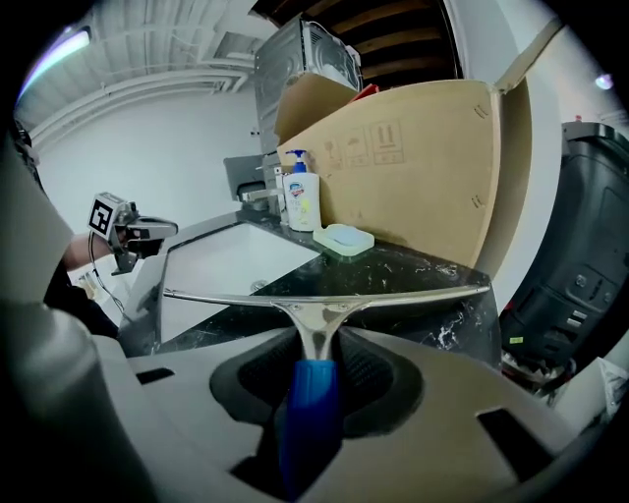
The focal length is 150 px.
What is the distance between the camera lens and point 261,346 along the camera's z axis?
0.073 meters

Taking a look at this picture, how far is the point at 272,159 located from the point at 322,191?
29.48 inches

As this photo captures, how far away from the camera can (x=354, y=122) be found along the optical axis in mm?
209

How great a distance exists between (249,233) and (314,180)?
0.991ft

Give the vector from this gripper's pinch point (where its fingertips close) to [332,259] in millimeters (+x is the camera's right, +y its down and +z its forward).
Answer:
(36, -40, 157)

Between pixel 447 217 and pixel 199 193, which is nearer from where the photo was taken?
pixel 447 217

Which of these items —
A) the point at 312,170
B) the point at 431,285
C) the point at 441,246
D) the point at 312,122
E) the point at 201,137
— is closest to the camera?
the point at 431,285

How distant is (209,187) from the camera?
1609mm

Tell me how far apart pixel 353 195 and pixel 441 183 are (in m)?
0.171

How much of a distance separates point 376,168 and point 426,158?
86 mm

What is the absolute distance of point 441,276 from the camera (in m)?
0.195

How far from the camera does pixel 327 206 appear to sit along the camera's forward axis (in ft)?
1.234

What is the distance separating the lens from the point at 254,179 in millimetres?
1864

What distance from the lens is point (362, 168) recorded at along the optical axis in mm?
255

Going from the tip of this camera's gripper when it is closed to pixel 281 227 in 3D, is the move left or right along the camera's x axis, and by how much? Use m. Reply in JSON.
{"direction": "left", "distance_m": 0.102}

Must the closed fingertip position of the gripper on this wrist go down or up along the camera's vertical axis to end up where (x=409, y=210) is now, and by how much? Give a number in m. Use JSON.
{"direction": "up", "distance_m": 0.129}

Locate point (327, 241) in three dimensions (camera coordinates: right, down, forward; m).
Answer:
(0.023, -0.024, 0.306)

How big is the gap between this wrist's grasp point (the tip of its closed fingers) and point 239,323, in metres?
0.096

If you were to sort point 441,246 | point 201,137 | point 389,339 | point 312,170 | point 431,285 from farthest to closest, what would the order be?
point 201,137
point 312,170
point 441,246
point 431,285
point 389,339

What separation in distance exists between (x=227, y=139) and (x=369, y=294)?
250.2 centimetres

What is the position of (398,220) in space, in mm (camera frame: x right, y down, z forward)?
(158, -62, 262)

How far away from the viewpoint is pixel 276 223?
1.598ft

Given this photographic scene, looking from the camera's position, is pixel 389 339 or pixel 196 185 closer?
pixel 389 339

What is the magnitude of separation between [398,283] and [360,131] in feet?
0.860

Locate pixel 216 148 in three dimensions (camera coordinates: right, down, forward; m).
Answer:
(-1.336, -1.393, 1.522)

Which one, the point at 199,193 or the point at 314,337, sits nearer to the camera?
the point at 314,337

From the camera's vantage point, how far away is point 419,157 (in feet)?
0.579
